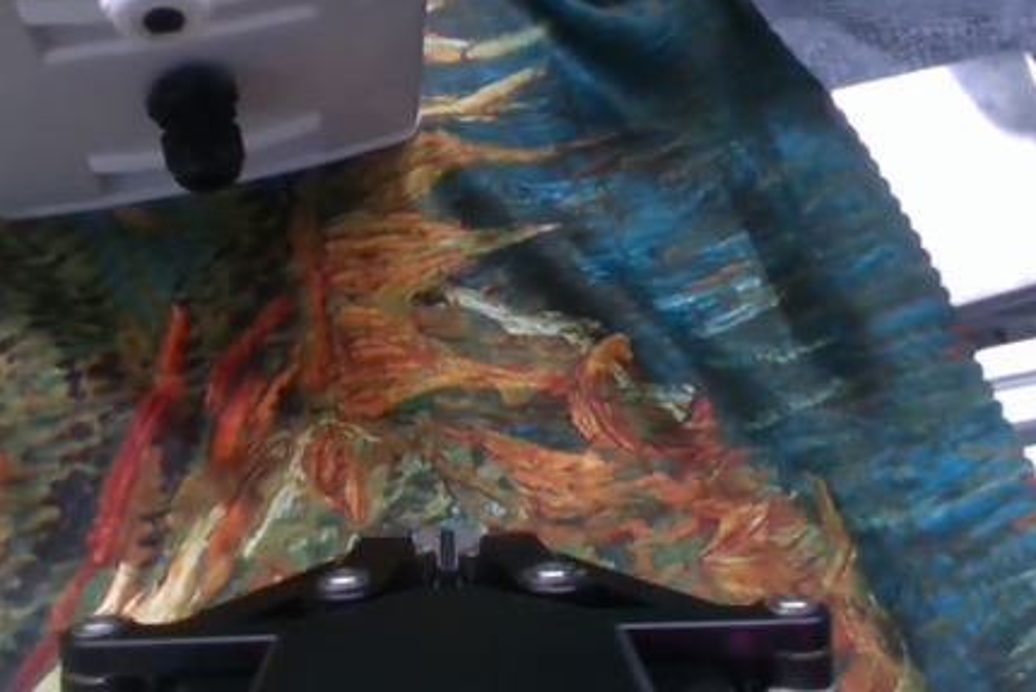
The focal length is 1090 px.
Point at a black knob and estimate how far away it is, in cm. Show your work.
Location: (196, 92)
Endpoints: (188, 63), (203, 190)
Size in the image = √((203 - 188)² + (190 - 63)²) = 128 px
Physical size ≈ 4.1 cm
Depth = focal length × physical size / size in the image = 1090 × 4.1 / 128 = 34.9 cm
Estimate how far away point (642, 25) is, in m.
0.455
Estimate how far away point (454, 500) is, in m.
0.382
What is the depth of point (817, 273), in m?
0.423
